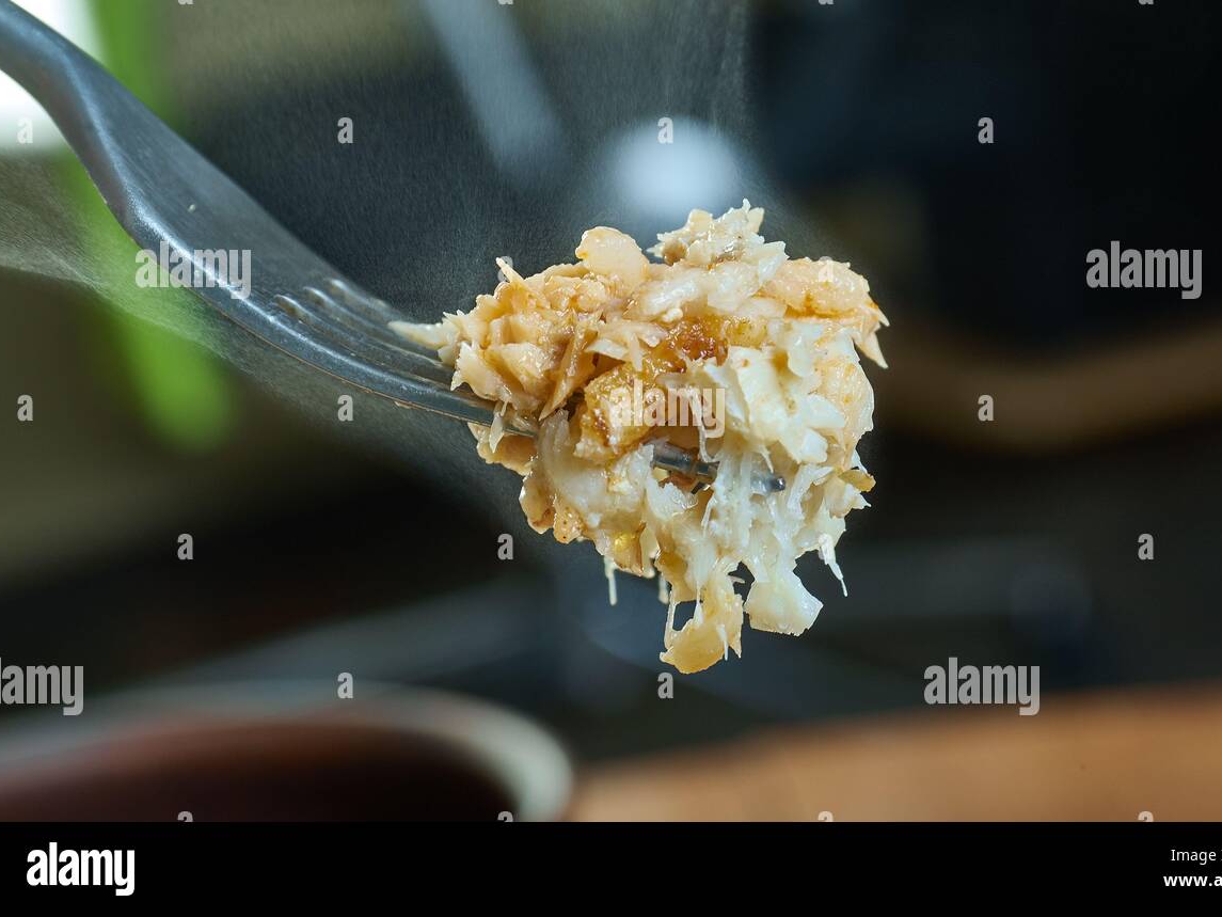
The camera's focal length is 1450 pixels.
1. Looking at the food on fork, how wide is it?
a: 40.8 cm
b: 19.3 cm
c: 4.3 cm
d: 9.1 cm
c
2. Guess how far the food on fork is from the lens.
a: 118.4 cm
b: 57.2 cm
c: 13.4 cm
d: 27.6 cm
c
